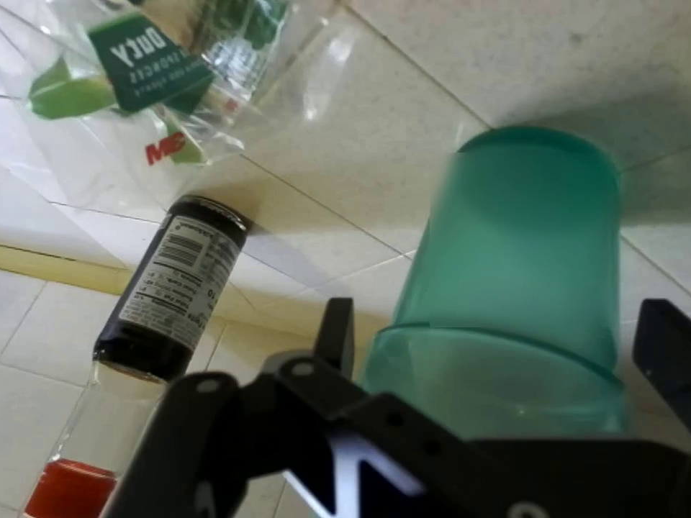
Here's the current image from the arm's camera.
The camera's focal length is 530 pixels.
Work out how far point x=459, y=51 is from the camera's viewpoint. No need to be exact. 6 inches
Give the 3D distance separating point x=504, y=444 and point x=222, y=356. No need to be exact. 17 inches
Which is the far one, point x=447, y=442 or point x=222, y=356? point x=222, y=356
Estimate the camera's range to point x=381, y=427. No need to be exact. 3 inches
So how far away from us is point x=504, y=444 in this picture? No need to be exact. 4 inches
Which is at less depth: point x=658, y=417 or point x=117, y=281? point x=658, y=417
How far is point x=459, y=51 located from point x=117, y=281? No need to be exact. 19 inches
